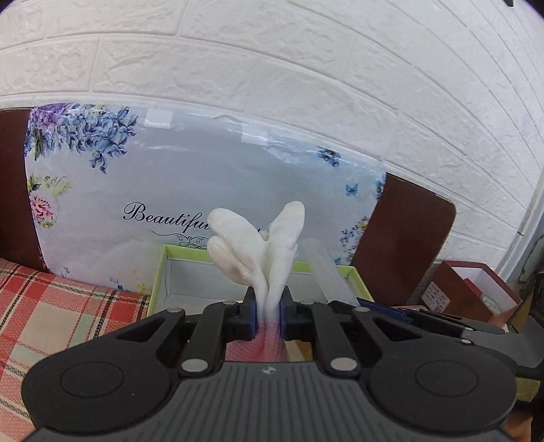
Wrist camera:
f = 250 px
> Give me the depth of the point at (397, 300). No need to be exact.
18in
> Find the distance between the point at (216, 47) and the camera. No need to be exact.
9in
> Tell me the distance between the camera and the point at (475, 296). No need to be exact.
14in
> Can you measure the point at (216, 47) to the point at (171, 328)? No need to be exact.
11in
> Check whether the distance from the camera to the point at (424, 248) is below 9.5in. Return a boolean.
false
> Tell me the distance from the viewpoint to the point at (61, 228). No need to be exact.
10in
